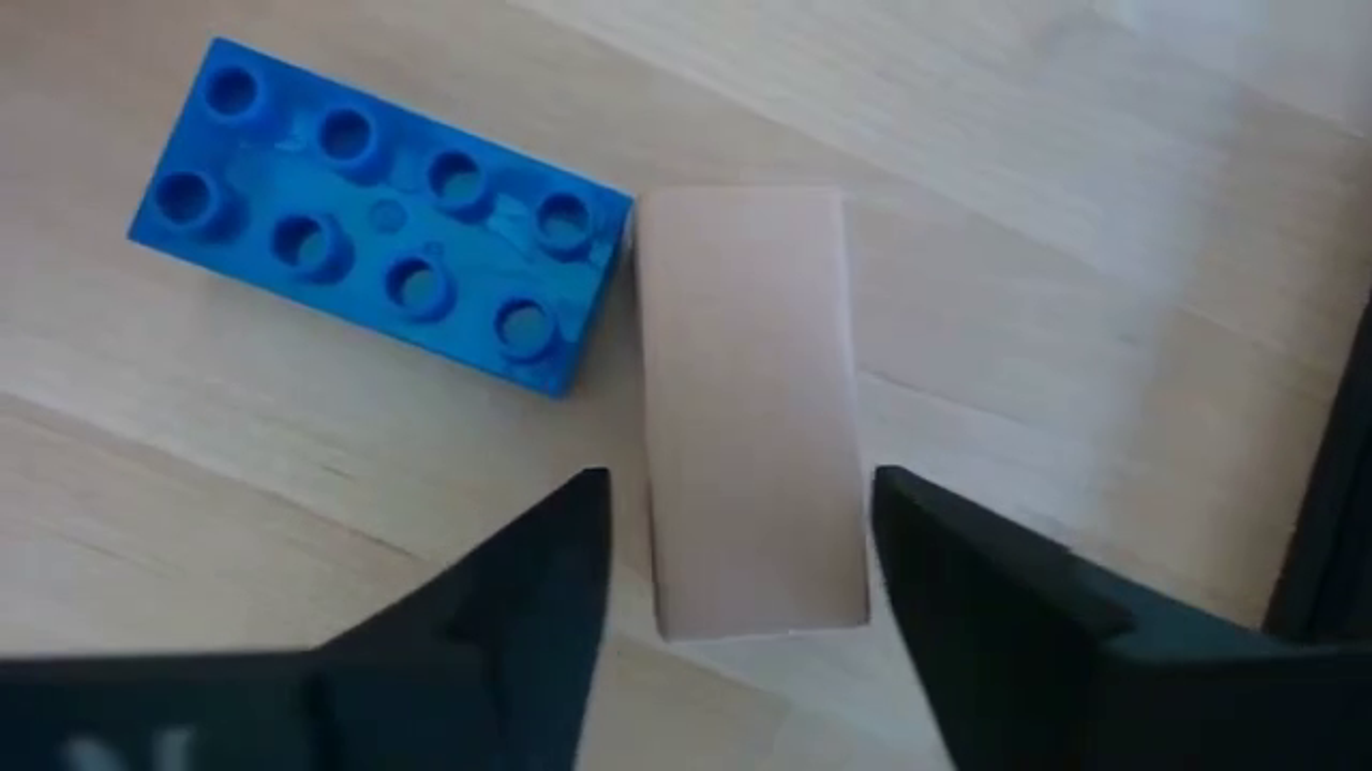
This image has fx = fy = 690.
### Trimming the picture from its right side, which would disappear sooner: the studded blue brick at column 378, row 204 or the smooth tan block at column 749, row 407?
The smooth tan block

### If you scanned the image starting at its right edge, which would you reach last, the studded blue brick at column 378, row 204 or the smooth tan block at column 749, row 407?
The studded blue brick

